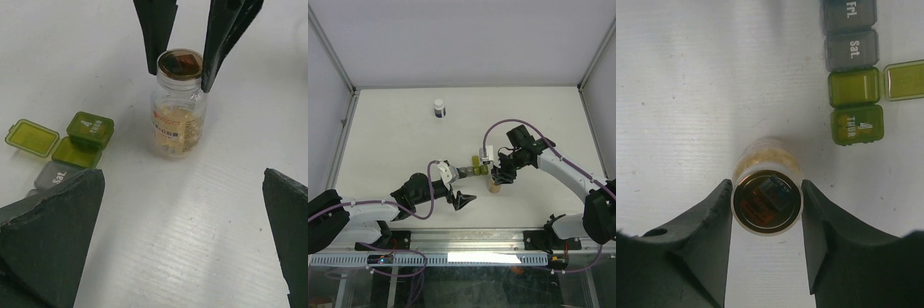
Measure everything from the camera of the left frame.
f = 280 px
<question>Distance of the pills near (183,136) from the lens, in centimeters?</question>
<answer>About 25.6 cm from the camera.</answer>
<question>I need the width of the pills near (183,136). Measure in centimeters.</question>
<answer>Around 4.8 cm across.</answer>
